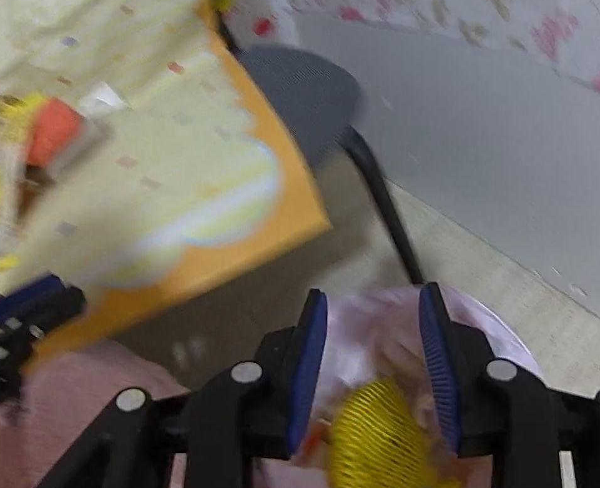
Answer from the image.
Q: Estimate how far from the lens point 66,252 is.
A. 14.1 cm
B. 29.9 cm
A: B
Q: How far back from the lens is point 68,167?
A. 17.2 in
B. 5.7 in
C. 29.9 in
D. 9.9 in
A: A
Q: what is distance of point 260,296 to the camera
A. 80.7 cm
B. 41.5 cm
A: A
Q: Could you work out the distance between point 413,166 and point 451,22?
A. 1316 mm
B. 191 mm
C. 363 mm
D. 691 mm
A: C
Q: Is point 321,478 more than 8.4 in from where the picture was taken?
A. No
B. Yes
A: B
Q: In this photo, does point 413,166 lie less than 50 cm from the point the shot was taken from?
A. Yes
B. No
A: B
